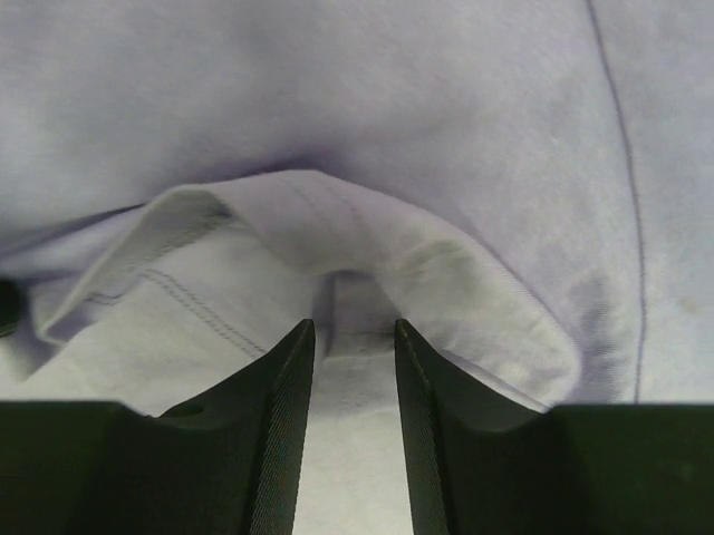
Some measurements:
Q: What's the camera depth reading for the spot at pixel (393, 127)?
A: 12.3 centimetres
Q: What depth does the camera see the spot at pixel (184, 163) at?
A: 11.9 centimetres
Q: If you stretched a string from the spot at pixel (615, 95) straight to the spot at pixel (393, 127), how long would it be?
A: 5.7 centimetres
Q: depth from camera for the spot at pixel (615, 95)
A: 11.1 centimetres
Q: please estimate depth for the spot at pixel (0, 221)
A: 11.2 centimetres
Q: The spot at pixel (308, 46) is how far from the camera?
A: 11.1 centimetres
Q: Depth estimate for the spot at pixel (8, 293), please.
A: 11.1 centimetres
